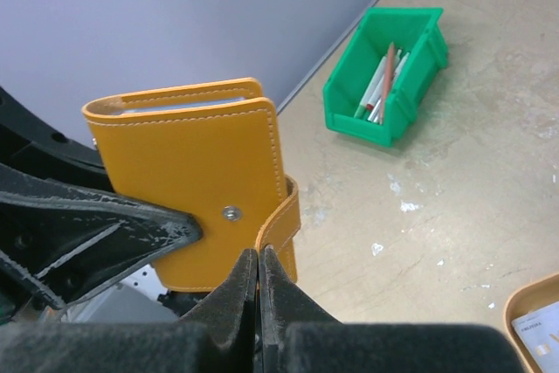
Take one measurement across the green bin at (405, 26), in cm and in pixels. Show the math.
Real size ≈ 13.1 cm
Edges: (347, 47), (425, 91)
Size in the image = √((425 - 347)² + (91 - 47)²) = 90 px
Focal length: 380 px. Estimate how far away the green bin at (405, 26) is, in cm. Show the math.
Distance from the camera = focal length × real size / size in the image = 380 × 13.1 / 90 = 55.3 cm
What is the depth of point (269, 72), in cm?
72.5
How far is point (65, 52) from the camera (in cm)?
56.0
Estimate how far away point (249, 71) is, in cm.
70.6
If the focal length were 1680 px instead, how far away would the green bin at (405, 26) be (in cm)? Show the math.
Distance from the camera = focal length × real size / size in the image = 1680 × 13.1 / 90 = 244.5 cm
